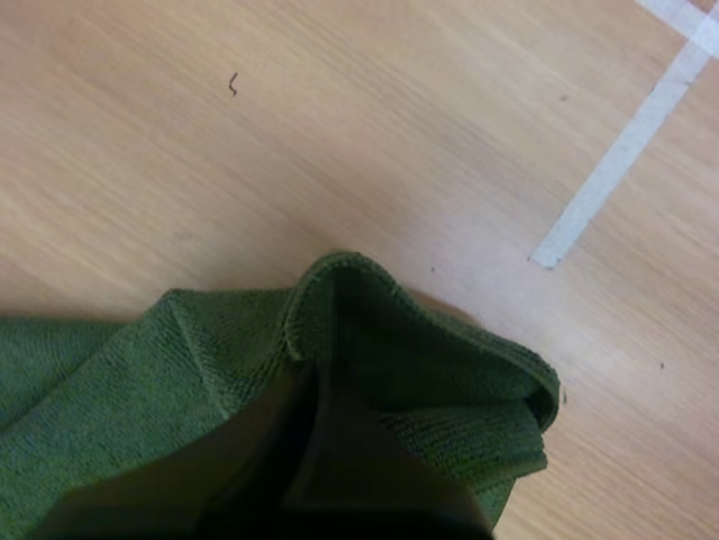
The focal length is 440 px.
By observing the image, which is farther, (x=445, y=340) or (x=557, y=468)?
(x=557, y=468)

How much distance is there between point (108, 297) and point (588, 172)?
21.8cm

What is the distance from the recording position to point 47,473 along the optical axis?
187 mm

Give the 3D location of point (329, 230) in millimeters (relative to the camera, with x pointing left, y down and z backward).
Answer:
(16, -16, -191)

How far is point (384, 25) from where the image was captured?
0.184m

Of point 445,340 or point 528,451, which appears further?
point 445,340

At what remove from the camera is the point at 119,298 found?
19.4 centimetres

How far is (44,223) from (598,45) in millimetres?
252

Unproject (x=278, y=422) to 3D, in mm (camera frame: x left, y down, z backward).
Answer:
(16, 28, -80)

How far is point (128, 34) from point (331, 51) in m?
0.087

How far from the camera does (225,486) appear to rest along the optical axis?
2.17 inches

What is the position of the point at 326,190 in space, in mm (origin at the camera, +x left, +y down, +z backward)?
(18, -33, -190)

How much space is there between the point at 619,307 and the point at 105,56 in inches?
9.80

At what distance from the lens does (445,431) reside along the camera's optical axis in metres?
0.130

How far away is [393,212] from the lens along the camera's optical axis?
0.190 metres

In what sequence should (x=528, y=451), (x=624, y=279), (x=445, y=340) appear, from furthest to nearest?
(x=624, y=279) > (x=445, y=340) > (x=528, y=451)

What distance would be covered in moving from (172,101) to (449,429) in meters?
0.171

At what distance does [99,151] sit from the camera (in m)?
0.189

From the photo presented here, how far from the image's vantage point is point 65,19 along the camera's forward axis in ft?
0.606

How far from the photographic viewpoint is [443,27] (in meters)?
0.183

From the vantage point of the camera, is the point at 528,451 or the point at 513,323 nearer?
the point at 528,451

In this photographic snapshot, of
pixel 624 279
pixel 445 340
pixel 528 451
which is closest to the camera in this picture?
pixel 528 451

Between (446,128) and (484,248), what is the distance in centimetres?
5.4
